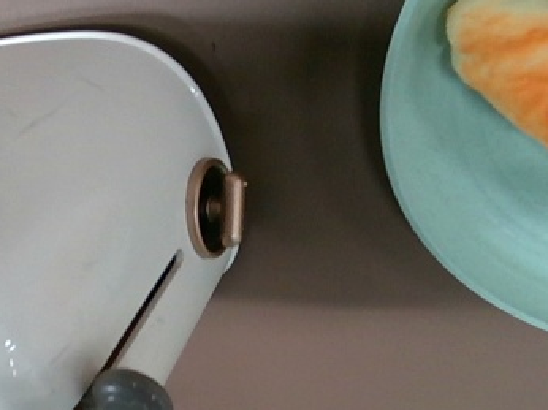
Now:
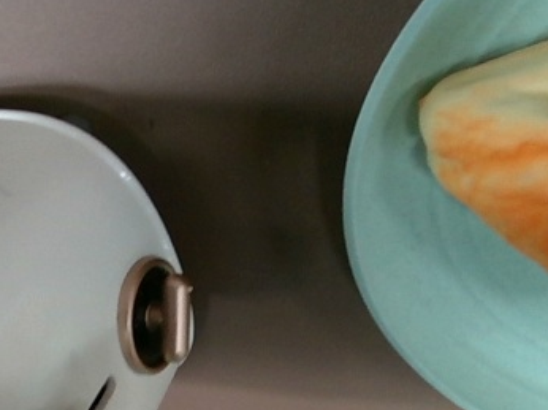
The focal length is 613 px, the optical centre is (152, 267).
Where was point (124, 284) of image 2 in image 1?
[191, 176]
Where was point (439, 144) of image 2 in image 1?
[463, 41]
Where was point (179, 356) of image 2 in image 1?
[234, 242]
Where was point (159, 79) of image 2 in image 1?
[223, 5]
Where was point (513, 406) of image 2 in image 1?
[518, 291]
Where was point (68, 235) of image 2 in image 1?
[149, 126]
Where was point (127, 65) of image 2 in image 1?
out of view
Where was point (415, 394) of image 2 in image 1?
[432, 299]
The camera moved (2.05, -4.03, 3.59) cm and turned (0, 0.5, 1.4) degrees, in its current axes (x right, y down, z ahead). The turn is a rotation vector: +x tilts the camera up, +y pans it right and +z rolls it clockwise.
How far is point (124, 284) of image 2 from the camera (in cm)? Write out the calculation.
Match in image 1: (191, 176)
Lens distortion: small
Corrected for the turn = (191, 176) rotated by (0, -0.5, -1.4) degrees = (183, 175)
Parallax in y = 175 − 284 = -109 px
Pixels from centre = 175 − 267 = -92 px
Depth = (focal length × move down − pixels from centre × move ahead) ÷ parallax = (613 × (-4.03) − (-92) × 3.59) ÷ (-109) = (-2470.39 − (-330.28)) ÷ (-109) = -2140.11 ÷ (-109) = 19.6 cm
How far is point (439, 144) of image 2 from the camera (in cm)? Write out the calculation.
Match in image 1: (463, 41)
Lens distortion: small
Corrected for the turn = (463, 41) rotated by (0, -0.5, -1.4) degrees = (451, 35)
Parallax in y = 35 − 144 = -109 px
Pixels from centre = 35 − 267 = -232 px
Depth = (focal length × move down − pixels from centre × move ahead) ÷ parallax = (613 × (-4.03) − (-232) × 3.59) ÷ (-109) = (-2470.39 − (-832.88)) ÷ (-109) = -1637.51 ÷ (-109) = 15.0 cm
